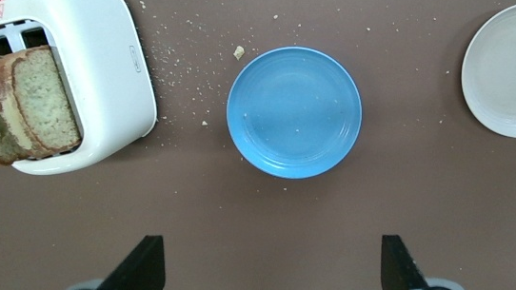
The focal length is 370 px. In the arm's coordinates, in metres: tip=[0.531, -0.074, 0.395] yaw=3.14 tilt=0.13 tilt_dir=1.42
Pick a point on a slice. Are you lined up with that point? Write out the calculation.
Slice: at (26, 85)
Going straight down, the gripper lands at: (295, 89)
Gap right in the picture ≈ -0.268 m
Gap up in the picture ≈ 0.041 m
Picture right, in the arm's axes = (cos(yaw), sin(yaw)) = (cos(3.14), sin(3.14)) = (-1.000, 0.002)
Picture up, in the arm's axes = (-sin(yaw), cos(yaw)) = (-0.002, -1.000)
Move = gap right × picture right + gap up × picture up = -0.268 × (-1.000, 0.002) + 0.041 × (-0.002, -1.000) = (0.268, -0.042) m
Target = tip + move = (0.531, -0.074) + (0.268, -0.042) = (0.799, -0.116) m
Length of the move = √(0.268² + (-0.042)²) = 0.271 m
Lined up (within 0.02 m)? 0.271 ≥ 0.02, so no
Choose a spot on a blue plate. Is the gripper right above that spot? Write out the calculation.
Blue plate: at (292, 105)
Going straight down, the gripper lands at: (295, 89)
Gap right in the picture ≈ -0.005 m
Gap up in the picture ≈ -0.024 m
Picture right, in the arm's axes = (cos(yaw), sin(yaw)) = (cos(3.14), sin(3.14)) = (-1.000, 0.002)
Picture up, in the arm's axes = (-sin(yaw), cos(yaw)) = (-0.002, -1.000)
Move = gap right × picture right + gap up × picture up = -0.005 × (-1.000, 0.002) + (-0.024) × (-0.002, -1.000) = (0.005, 0.024) m
Target = tip + move = (0.531, -0.074) + (0.005, 0.024) = (0.536, -0.050) m
Length of the move = √(0.005² + 0.024²) = 0.025 m
Lined up (within 0.02 m)? 0.025 ≥ 0.02, so no
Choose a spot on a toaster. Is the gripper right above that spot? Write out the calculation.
Toaster: at (79, 18)
Going straight down, the gripper lands at: (295, 89)
Gap right in the picture ≈ -0.233 m
Gap up in the picture ≈ 0.107 m
Picture right, in the arm's axes = (cos(yaw), sin(yaw)) = (cos(3.14), sin(3.14)) = (-1.000, 0.002)
Picture up, in the arm's axes = (-sin(yaw), cos(yaw)) = (-0.002, -1.000)
Move = gap right × picture right + gap up × picture up = -0.233 × (-1.000, 0.002) + 0.107 × (-0.002, -1.000) = (0.233, -0.107) m
Target = tip + move = (0.531, -0.074) + (0.233, -0.107) = (0.764, -0.181) m
Length of the move = √(0.233² + (-0.107)²) = 0.256 m
Lined up (within 0.02 m)? 0.256 ≥ 0.02, so no
